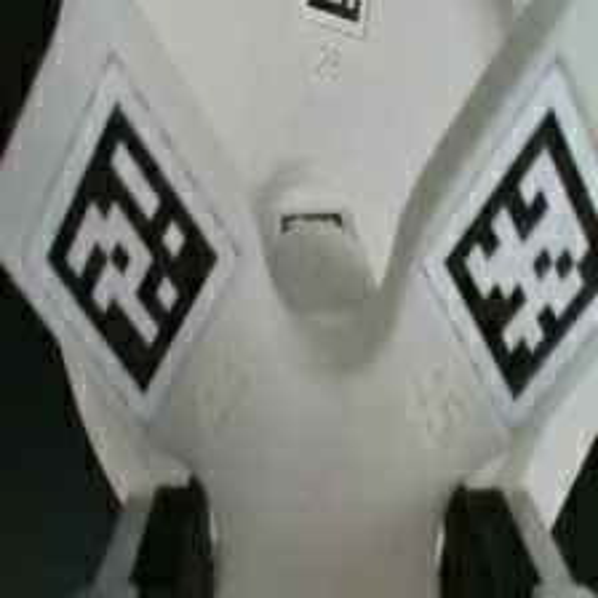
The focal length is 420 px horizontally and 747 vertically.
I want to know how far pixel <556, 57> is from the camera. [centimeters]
4.9 centimeters
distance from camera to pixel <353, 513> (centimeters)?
6.4 centimeters
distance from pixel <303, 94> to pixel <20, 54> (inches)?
4.4 inches
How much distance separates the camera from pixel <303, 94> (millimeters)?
169 millimeters
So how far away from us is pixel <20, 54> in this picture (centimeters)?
16.4 centimeters
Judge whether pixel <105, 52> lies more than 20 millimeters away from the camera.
yes
